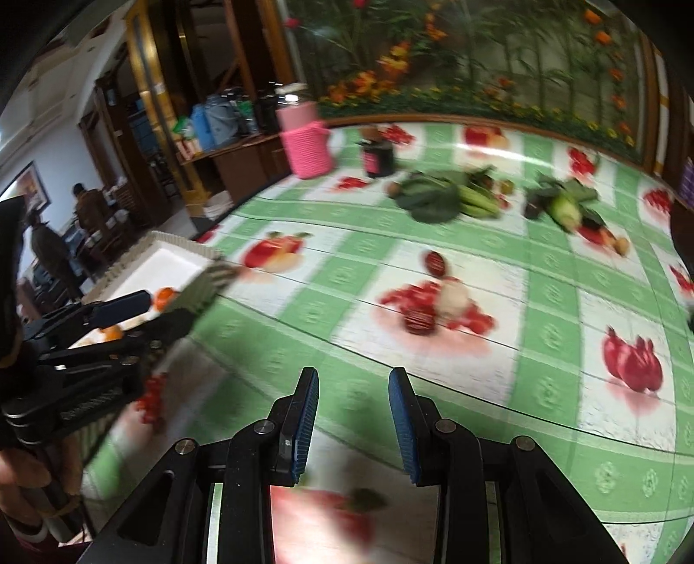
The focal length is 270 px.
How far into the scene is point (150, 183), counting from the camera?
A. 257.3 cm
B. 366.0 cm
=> A. 257.3 cm
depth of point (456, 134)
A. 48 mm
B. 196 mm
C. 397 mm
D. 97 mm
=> C. 397 mm
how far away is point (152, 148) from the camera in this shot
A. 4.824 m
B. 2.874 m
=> B. 2.874 m
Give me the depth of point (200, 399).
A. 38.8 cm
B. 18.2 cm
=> B. 18.2 cm
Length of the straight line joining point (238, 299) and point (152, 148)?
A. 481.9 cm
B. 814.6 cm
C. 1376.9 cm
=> A. 481.9 cm
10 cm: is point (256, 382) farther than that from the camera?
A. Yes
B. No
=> A. Yes
